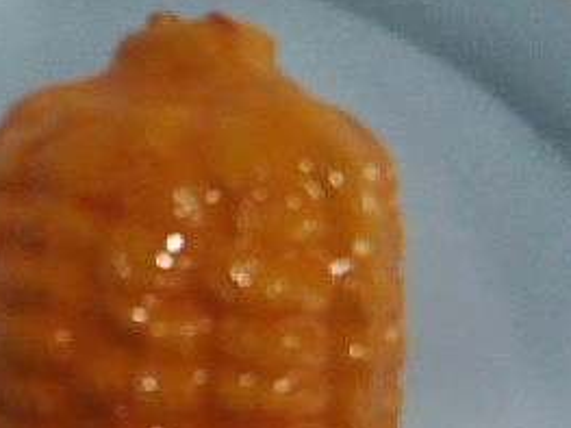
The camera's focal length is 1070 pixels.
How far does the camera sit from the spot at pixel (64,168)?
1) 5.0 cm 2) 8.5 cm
2
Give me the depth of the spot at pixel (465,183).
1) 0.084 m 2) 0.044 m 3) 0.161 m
3
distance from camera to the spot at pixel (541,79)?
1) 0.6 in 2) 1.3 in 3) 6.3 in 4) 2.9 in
3
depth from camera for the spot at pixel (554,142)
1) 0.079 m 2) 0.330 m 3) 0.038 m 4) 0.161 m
4
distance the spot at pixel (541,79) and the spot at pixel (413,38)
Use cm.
1.9 cm
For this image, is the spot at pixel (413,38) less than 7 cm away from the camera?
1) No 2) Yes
1
